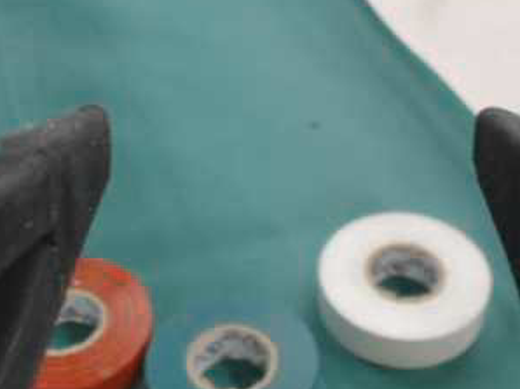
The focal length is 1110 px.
Would you say the white roll at [405, 283] is wider than 4.5cm?
A. No
B. Yes
B.
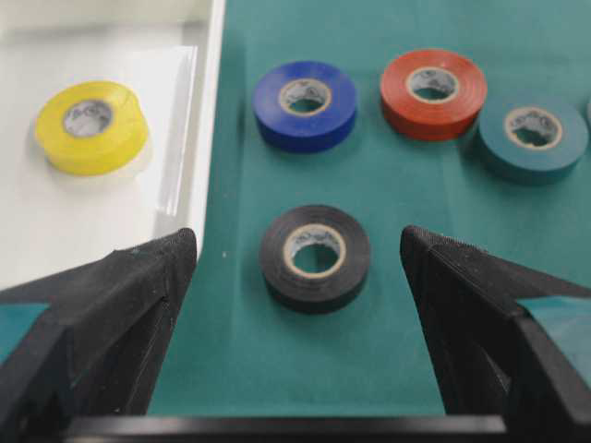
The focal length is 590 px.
Would you say the black tape is wider than 3cm?
A. Yes
B. No
A.
